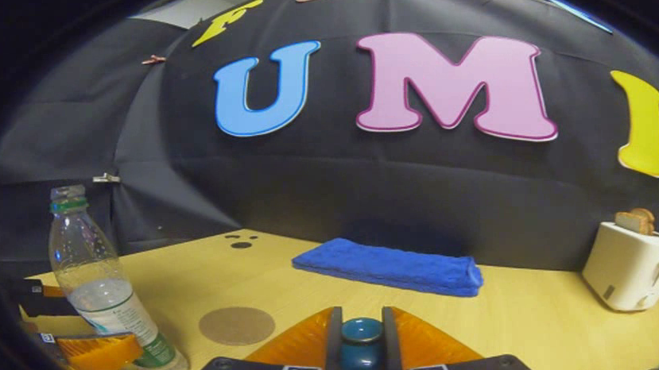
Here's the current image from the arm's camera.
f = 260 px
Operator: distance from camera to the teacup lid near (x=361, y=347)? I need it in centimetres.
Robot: 9.7 centimeters
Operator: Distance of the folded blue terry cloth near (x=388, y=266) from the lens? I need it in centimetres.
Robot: 44.1 centimeters
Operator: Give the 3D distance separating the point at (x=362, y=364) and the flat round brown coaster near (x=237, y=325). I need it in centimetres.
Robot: 24.9 centimeters
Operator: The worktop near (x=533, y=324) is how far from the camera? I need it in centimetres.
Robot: 20.8 centimeters
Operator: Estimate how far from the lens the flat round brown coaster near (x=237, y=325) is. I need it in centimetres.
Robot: 26.6 centimeters
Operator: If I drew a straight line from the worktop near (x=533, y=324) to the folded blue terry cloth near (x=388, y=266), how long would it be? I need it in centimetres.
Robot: 28.8 centimeters
